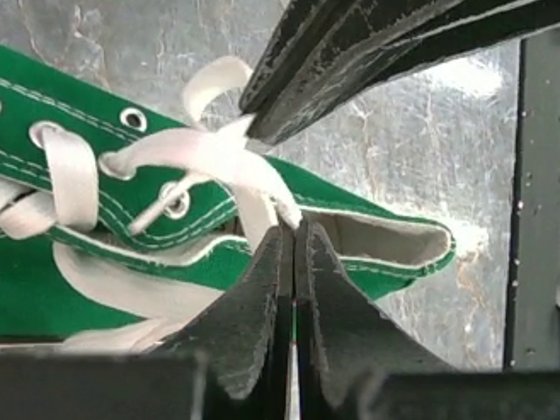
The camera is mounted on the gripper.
- What depth does the camera see the point at column 329, row 16 at (inches)? A rough figure will do. Leave out the unit.
= 5
- What depth does the camera see the point at column 97, row 344 at (inches)? A rough figure will do. Leave out the unit.
= 8
- What depth does the camera see the point at column 109, row 119 at (inches)? A rough figure will do. Leave out the unit.
= 7
- What depth does the camera see the point at column 305, row 135 at (inches)? A rough figure will do. Leave out the unit.
= 11
- What depth does the camera see the point at column 60, row 107 at (inches)? A rough figure will do. Leave out the unit.
= 7
- What depth does the camera see the point at column 334, row 373 at (inches)? A rough figure will do. Leave out the unit.
= 3
- what depth is the point at column 501, row 104 at
I need it in inches. A rough figure will do. Leave out the unit.
= 14
- Taking depth into account, what's the distance between the point at column 60, row 107 and the point at column 329, row 16 (inches)? A rough figure will do. Leave out the unit.
= 3
